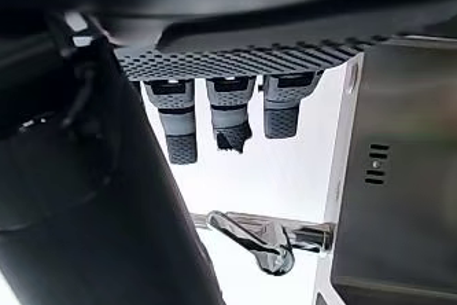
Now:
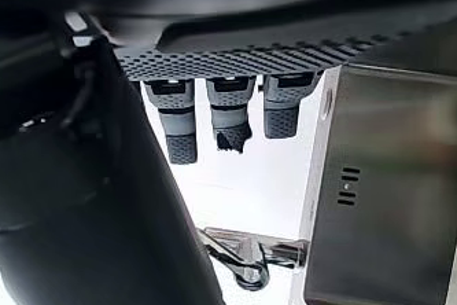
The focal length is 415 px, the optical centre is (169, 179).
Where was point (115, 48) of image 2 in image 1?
on the gripper
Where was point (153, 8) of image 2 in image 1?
on the gripper
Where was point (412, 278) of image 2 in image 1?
[448, 259]
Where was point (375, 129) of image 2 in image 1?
[405, 103]
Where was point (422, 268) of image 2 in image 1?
out of view
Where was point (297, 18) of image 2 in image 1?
on the gripper
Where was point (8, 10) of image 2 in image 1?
on the gripper
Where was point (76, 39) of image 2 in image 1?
on the gripper
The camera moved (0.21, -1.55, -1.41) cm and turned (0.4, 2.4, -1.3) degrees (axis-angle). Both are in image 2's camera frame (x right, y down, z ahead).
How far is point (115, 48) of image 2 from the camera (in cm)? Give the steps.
In image 1: it moves with the camera, so can't triangulate
Estimated depth ~ 6.4 cm
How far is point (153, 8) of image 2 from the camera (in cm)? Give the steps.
In image 1: it moves with the camera, so can't triangulate
Estimated depth ~ 5.2 cm
